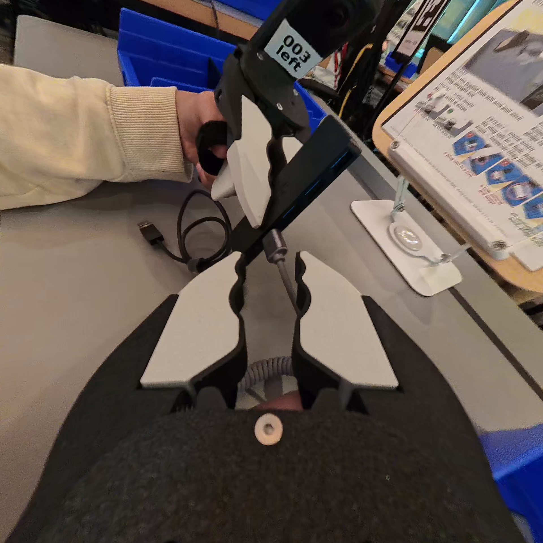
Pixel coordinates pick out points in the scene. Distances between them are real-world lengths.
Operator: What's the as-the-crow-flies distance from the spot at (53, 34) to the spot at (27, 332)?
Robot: 0.59 meters.
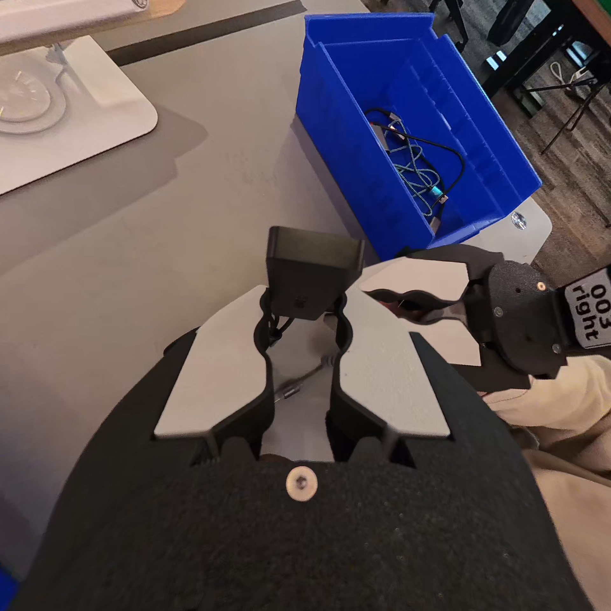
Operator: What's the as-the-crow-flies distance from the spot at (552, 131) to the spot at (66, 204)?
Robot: 3.10 meters.
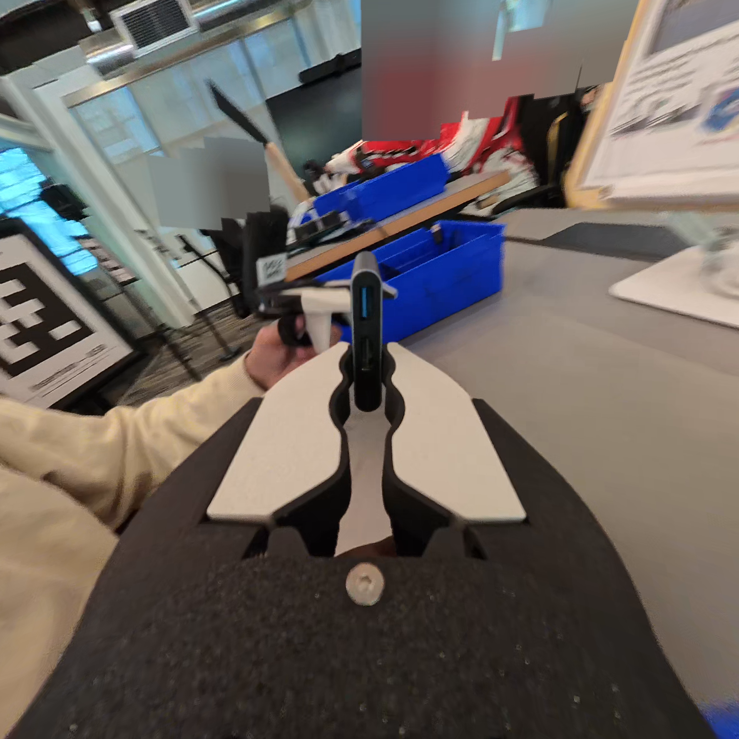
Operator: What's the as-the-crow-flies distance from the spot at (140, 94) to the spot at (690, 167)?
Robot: 5.48 meters.
